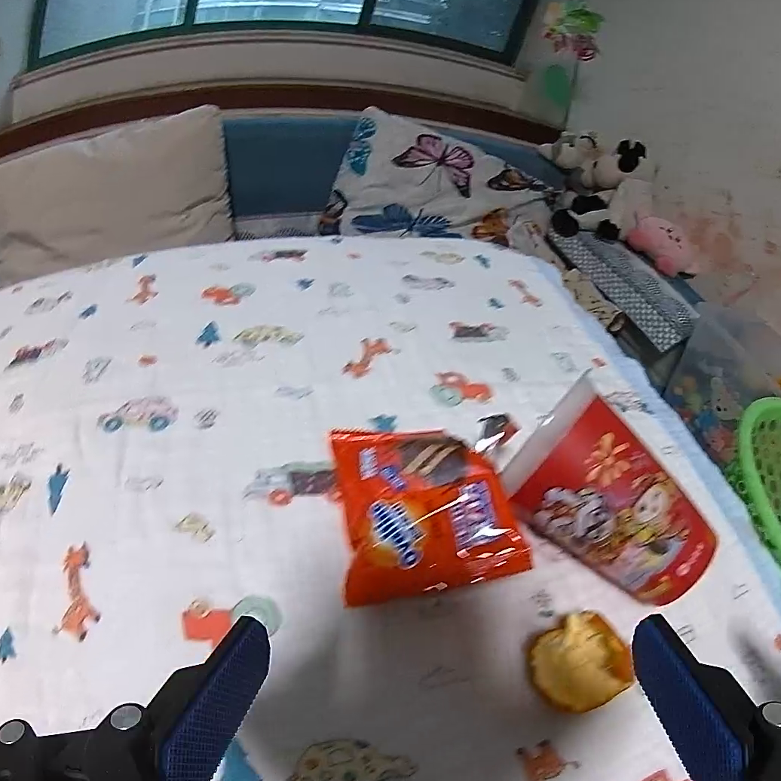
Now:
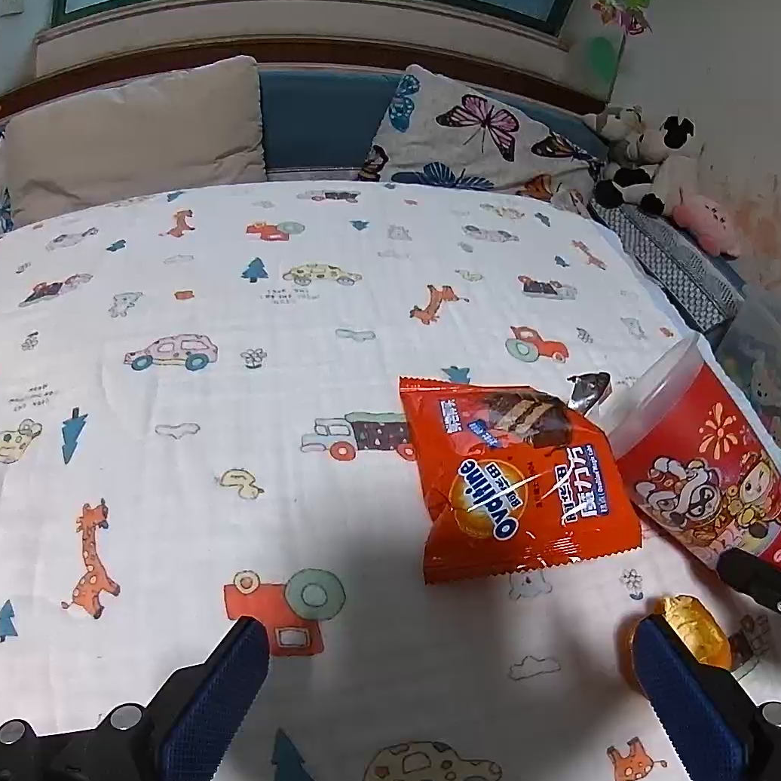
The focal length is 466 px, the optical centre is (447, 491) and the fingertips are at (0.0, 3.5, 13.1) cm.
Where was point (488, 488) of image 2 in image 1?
[393, 525]
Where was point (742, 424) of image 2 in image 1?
[636, 450]
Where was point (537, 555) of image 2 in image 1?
[439, 580]
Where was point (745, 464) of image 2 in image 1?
[637, 487]
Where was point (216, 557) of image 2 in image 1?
[176, 589]
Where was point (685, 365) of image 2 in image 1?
[573, 401]
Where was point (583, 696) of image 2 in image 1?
[492, 703]
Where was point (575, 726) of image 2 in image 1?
[486, 728]
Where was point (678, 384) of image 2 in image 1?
[566, 419]
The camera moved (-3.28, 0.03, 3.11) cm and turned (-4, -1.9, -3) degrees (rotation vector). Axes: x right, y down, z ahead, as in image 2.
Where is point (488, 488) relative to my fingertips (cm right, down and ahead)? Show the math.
Match in image 1: (393, 525)
Lens distortion: small
With the camera's turn undone = (393, 525) rotated by (4, 1.9, 3) degrees = (408, 490)
Disparity in x = 408 - 488 = -80 px
Pixels from centre = 408 - 447 = -39 px
Depth = (focal length * move right - pixels from centre * move ahead) / disparity = (466 * (-3.28) - (-39) * 3.11) / (-80) = (-1528.48 - (-121.29)) / (-80) = -1407.19 / (-80) = 17.6 cm
Right of the camera = (x - centre x) * depth / focal length = (488 - 447) * 17.6 / 466 = 1.5 cm
Down from the camera = (y - centre y) * depth / focal length = (488 - 491) * 17.6 / 466 = -0.1 cm
Offset = (right, down, depth) - fingertips = (1.5, -0.1, 17.6) - (0.0, 3.5, 13.1) = (1.5, -3.6, 4.5) cm
Between the fingers? no
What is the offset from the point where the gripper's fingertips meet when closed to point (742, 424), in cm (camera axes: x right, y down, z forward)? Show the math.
Match in image 1: (636, 450)
Lens distortion: too large to triangulate
Depth ≈ 17.7 cm
Right of the camera ≈ 13.3 cm
Down from the camera ≈ -3.0 cm
Offset = (right, down, depth) - fingertips = (13.3, -3.0, 17.7) - (0.0, 3.5, 13.1) = (13.3, -6.5, 4.6) cm
Between the fingers? no
